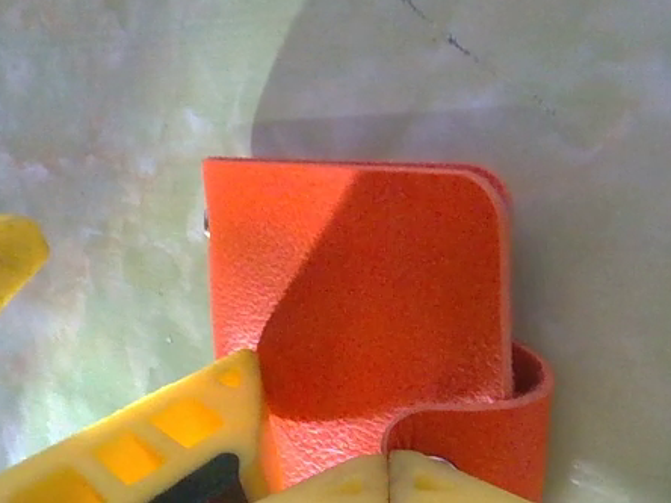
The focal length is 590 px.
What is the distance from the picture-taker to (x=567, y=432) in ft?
0.325

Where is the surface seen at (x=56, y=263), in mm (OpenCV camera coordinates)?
(-93, 4, 203)

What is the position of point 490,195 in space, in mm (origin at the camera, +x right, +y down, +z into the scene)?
(24, -9, 91)

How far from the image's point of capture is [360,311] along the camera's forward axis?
0.108m

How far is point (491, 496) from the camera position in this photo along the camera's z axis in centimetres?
7.4

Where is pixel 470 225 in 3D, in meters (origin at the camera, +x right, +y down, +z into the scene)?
(0.022, -0.004, 0.093)

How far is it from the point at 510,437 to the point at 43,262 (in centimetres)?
15.5

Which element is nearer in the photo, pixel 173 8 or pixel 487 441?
pixel 487 441

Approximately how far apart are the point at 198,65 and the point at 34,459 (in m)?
0.092

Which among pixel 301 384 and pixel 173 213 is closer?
pixel 301 384

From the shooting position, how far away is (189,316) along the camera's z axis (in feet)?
0.528

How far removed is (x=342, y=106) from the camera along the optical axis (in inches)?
4.62

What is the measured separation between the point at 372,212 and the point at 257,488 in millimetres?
50

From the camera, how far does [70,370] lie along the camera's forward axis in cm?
21.0

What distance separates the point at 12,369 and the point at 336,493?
20.9 centimetres

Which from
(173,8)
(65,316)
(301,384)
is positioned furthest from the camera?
(65,316)

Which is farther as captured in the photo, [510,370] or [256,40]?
[256,40]

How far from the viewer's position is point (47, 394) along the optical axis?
0.225m

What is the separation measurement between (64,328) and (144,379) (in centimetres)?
4.6

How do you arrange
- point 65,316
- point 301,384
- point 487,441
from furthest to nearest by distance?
point 65,316, point 301,384, point 487,441

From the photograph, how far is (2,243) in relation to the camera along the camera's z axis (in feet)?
0.575

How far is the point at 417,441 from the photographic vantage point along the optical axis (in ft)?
0.305

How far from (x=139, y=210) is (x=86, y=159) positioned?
0.028 meters
